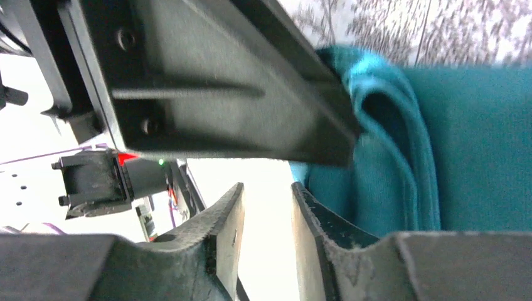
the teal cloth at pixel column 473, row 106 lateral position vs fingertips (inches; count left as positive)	-2.3
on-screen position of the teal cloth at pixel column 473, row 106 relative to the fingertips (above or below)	above
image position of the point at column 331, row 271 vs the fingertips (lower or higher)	lower
